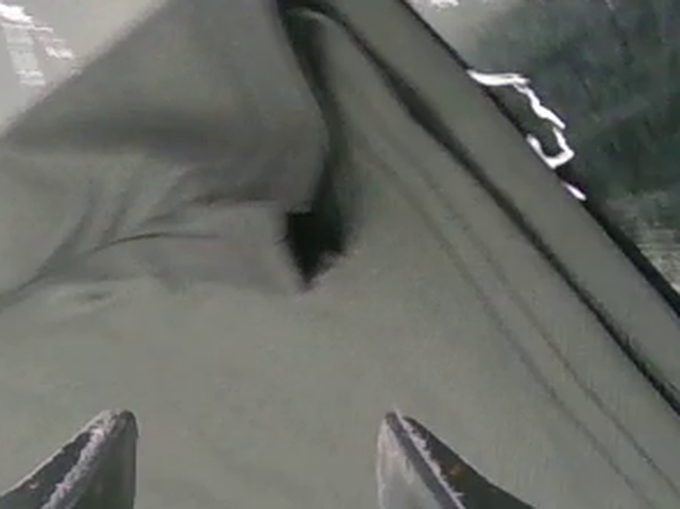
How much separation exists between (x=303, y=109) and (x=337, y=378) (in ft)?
0.213

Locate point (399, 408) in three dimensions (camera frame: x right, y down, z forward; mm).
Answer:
(14, 36, 212)

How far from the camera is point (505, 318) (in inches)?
7.55

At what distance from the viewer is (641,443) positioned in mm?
185

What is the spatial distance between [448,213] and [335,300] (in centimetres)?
3.7

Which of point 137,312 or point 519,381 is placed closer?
point 519,381

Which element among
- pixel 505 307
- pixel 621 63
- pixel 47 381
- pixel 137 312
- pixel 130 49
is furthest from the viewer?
pixel 47 381

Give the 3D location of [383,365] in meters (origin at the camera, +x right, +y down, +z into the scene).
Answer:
(0.010, 0.026, 0.211)

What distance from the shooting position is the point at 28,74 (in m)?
0.240

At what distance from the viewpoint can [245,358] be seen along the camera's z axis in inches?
9.10

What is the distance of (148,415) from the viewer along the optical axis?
25.7 centimetres

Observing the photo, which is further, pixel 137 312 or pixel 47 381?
pixel 47 381

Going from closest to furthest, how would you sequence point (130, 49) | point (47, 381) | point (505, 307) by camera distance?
point (505, 307), point (130, 49), point (47, 381)

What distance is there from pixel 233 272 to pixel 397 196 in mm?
51

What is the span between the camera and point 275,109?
0.205 meters

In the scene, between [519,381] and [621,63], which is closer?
[621,63]

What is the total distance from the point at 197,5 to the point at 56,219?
80mm

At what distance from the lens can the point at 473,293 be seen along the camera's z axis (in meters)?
0.194

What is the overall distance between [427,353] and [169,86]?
0.088 m

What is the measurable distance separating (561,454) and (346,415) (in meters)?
0.052

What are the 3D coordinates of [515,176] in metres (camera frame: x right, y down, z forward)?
(0.034, -0.015, 0.182)

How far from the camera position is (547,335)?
18.9cm

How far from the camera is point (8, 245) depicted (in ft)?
0.871
